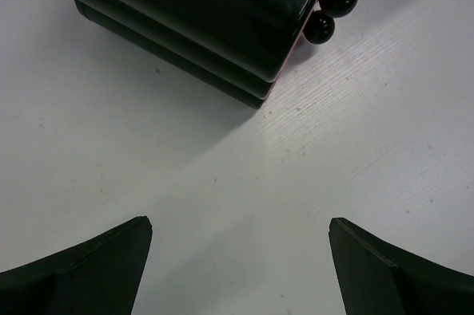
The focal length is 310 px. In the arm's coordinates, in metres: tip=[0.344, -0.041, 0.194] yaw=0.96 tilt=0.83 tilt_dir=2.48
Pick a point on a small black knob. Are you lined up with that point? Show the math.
Small black knob: pixel (337, 10)
Where the gripper would land if it went straight down: (238, 189)
Error right in the picture ≈ 0.079 m
Error up in the picture ≈ 0.146 m
Picture right, in the arm's axes = (cos(yaw), sin(yaw)) = (cos(0.96), sin(0.96)) = (0.574, 0.819)
Picture up, in the arm's axes = (-sin(yaw), cos(yaw)) = (-0.819, 0.574)
Move = error right × picture right + error up × picture up = 0.079 × (0.574, 0.819) + 0.146 × (-0.819, 0.574) = (-0.074, 0.149) m
Target = tip + move = (0.344, -0.041) + (-0.074, 0.149) = (0.270, 0.108) m
Length of the move = √((-0.074)² + 0.149²) = 0.166 m
Lined up (within 0.02 m)? 0.166 ≥ 0.02, so no
